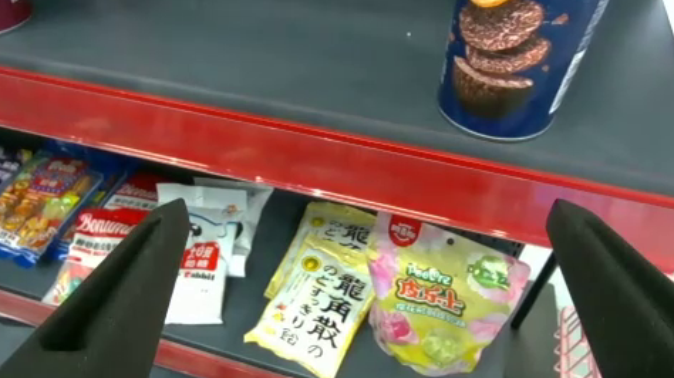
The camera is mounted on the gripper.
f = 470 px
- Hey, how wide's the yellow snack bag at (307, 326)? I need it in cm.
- 12.5 cm.
